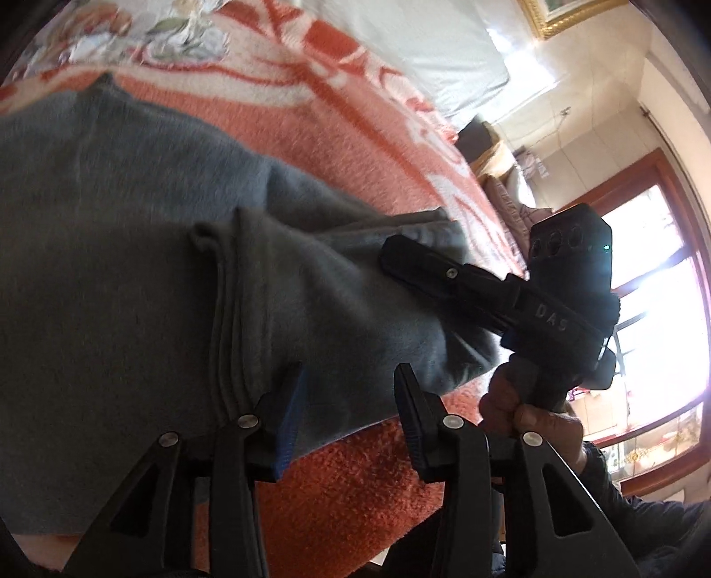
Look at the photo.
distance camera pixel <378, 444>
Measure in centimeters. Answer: 18.2 cm
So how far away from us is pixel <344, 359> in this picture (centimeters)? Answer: 14.1 cm
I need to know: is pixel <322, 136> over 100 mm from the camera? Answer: yes
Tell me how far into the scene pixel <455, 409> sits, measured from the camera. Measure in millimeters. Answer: 237 mm
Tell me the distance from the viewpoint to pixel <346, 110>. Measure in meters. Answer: 0.299 m
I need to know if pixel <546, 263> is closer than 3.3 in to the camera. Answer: no
